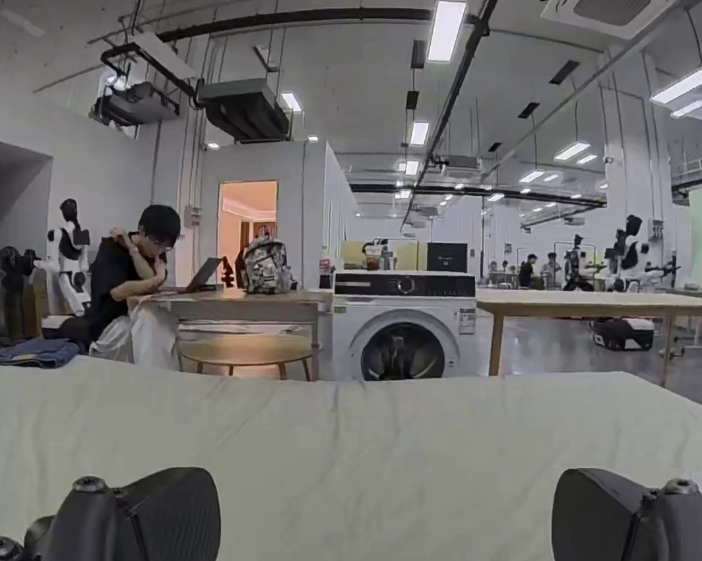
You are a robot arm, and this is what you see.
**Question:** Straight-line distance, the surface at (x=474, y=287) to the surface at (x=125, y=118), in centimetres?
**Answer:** 638 centimetres.

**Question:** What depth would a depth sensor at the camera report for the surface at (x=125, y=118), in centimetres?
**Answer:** 526 centimetres.

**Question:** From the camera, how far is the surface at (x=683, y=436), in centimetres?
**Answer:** 47 centimetres.

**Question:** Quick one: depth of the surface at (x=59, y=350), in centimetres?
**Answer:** 95 centimetres.

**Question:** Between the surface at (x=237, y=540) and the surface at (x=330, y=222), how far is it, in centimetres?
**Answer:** 690 centimetres.

